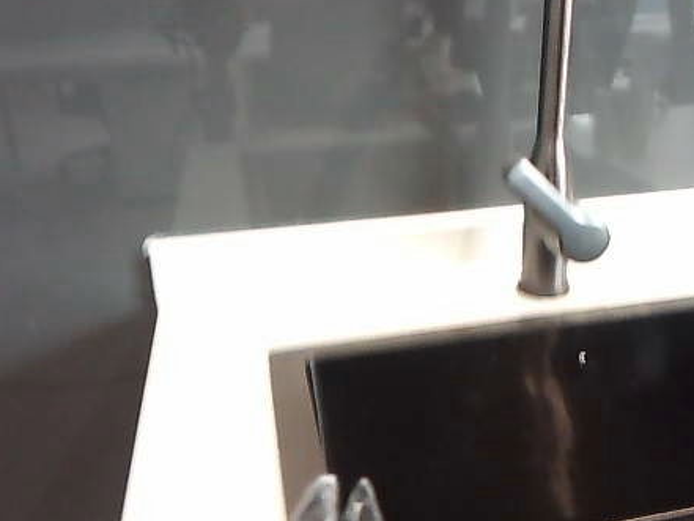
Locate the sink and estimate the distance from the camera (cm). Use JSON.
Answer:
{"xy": [575, 427], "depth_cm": 58.3}

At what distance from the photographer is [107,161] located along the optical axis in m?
0.612

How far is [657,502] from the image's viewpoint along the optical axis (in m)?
0.624

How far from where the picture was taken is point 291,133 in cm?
62.5

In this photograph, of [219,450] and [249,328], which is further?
[249,328]

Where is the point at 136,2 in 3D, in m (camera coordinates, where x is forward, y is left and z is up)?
(0.570, 0.164, 0.203)

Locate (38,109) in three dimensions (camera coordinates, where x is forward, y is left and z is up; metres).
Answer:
(0.589, 0.243, 0.121)

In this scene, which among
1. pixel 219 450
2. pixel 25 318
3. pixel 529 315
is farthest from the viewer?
pixel 25 318

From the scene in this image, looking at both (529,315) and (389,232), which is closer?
(529,315)

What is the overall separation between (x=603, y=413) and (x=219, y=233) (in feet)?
1.196

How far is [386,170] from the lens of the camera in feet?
2.131

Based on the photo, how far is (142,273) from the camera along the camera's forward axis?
0.651 metres

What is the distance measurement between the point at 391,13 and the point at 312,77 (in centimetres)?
8.7

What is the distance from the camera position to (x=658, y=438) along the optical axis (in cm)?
60.1

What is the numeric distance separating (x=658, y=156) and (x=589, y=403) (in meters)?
0.273

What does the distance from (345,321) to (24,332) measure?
0.283 meters

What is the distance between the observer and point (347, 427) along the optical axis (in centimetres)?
54.8

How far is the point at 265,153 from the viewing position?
24.77 inches
